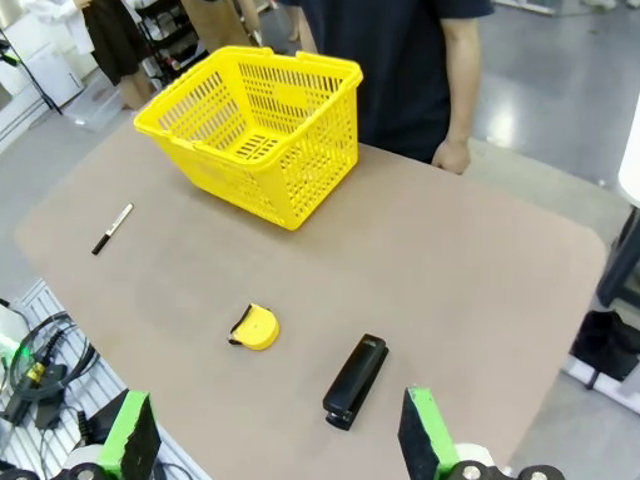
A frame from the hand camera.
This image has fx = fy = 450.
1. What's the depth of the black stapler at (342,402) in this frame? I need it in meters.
Estimated at 0.500 m.
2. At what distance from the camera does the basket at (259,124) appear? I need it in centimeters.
It's 92.6 cm away.
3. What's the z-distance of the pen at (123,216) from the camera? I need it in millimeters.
Somewhere near 926 mm.
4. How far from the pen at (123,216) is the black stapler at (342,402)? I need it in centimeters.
roughly 63.5 cm
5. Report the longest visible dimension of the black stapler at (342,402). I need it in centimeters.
I make the black stapler at (342,402) about 12.0 cm.
